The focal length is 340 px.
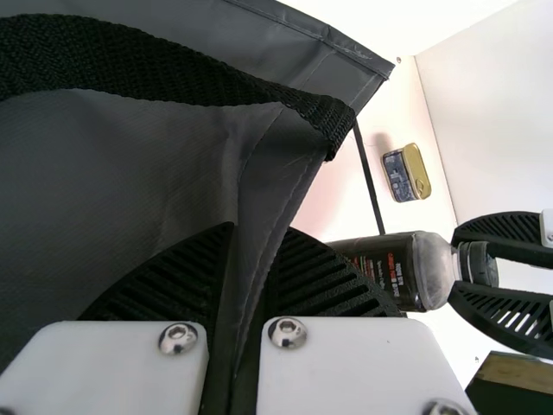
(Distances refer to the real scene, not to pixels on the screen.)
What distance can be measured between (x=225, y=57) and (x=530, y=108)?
62.7 cm

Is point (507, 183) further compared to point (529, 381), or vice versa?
point (529, 381)

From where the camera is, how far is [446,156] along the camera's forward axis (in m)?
0.730

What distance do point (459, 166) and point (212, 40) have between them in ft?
2.118

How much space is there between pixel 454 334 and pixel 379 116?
0.444 m

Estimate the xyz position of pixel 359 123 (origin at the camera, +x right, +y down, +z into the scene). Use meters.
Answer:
(0.136, -0.130, 0.556)

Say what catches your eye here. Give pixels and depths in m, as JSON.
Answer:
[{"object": "tin", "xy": [407, 173], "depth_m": 0.550}]

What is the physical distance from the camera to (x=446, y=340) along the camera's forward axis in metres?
0.628

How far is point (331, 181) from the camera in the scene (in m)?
0.487

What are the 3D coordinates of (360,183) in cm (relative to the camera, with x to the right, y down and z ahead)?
(13.2, -2.9, 53.0)

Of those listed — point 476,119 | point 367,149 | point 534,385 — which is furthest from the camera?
point 534,385

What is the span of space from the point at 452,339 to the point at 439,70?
0.551 m

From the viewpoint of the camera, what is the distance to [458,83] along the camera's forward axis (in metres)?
0.692

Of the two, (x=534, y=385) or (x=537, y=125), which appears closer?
(x=537, y=125)

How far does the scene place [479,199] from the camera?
69.5 cm

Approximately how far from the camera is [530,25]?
600mm

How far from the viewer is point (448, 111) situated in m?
0.713

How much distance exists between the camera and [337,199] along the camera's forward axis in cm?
48.7
